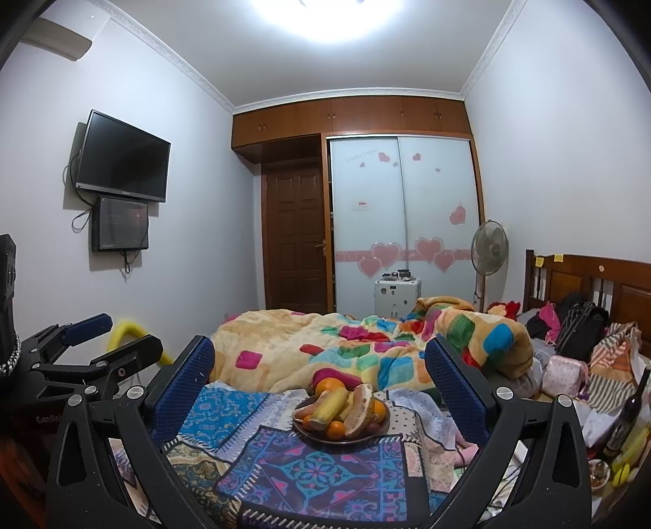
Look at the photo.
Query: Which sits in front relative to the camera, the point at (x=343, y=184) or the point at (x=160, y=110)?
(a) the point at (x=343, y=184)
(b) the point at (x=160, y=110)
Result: b
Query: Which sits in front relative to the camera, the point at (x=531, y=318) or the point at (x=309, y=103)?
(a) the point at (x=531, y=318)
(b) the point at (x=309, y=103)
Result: a
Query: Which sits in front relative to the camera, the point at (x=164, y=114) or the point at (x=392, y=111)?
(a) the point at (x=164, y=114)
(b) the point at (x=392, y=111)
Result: a
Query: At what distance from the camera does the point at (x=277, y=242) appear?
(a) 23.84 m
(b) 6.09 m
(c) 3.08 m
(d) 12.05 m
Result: c
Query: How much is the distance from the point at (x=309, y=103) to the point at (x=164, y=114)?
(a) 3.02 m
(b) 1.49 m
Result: b
